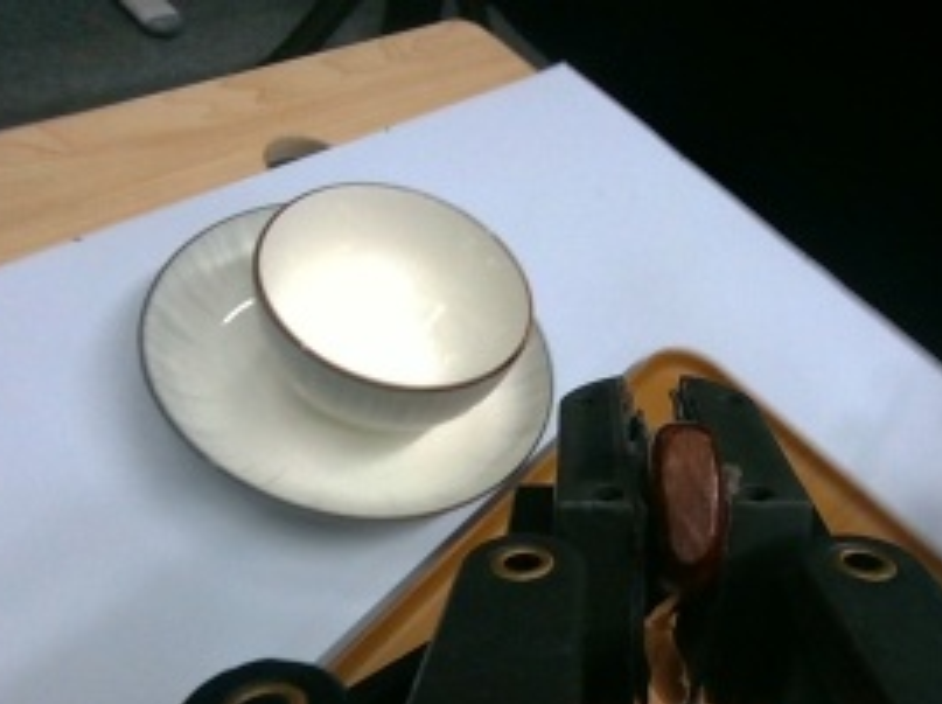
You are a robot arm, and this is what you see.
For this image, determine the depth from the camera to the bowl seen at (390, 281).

Approximately 35.5 cm

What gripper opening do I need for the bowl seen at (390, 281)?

Approximately 11.4 cm

